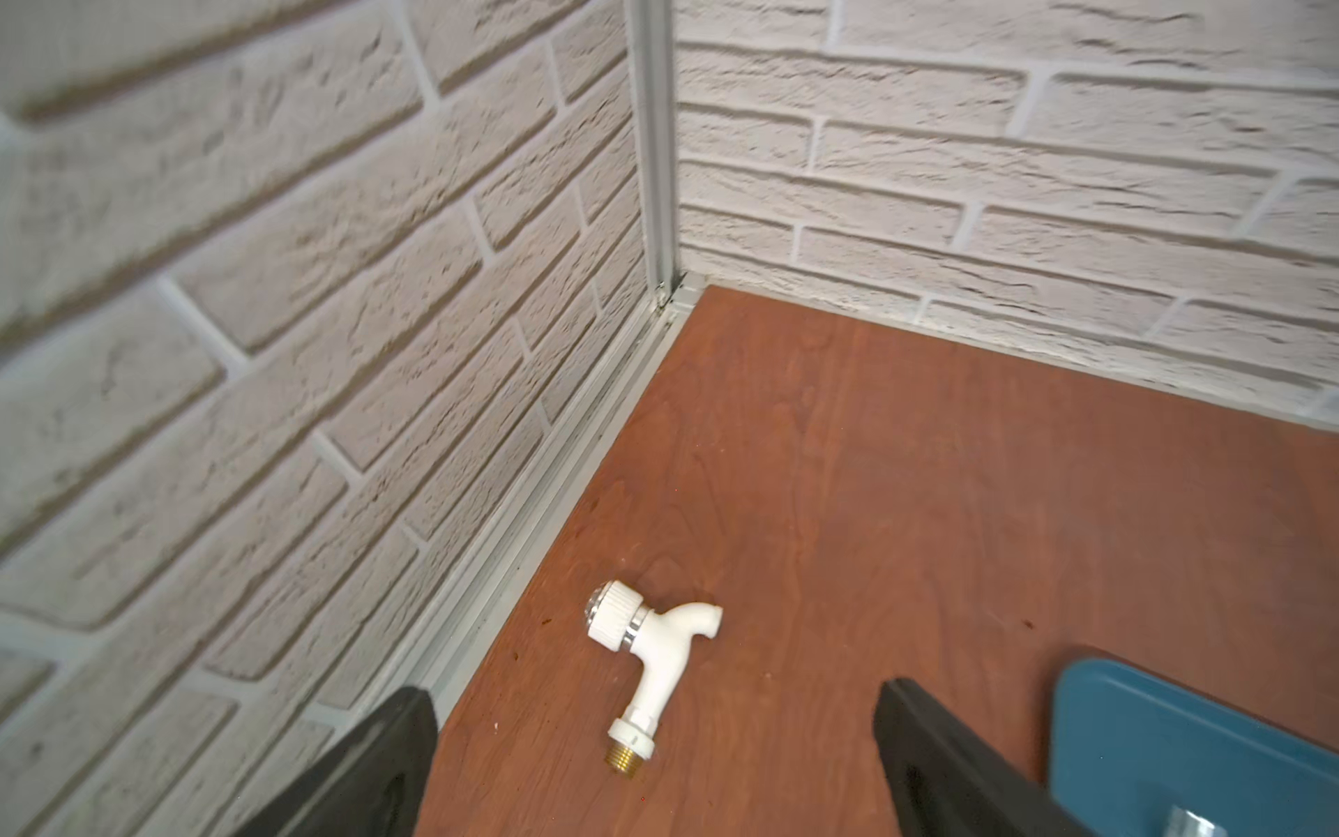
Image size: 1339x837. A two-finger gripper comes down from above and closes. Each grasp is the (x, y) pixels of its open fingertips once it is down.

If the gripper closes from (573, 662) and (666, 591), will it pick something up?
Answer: Yes

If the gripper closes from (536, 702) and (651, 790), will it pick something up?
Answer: No

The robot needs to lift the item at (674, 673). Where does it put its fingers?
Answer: [[577, 614], [688, 700]]

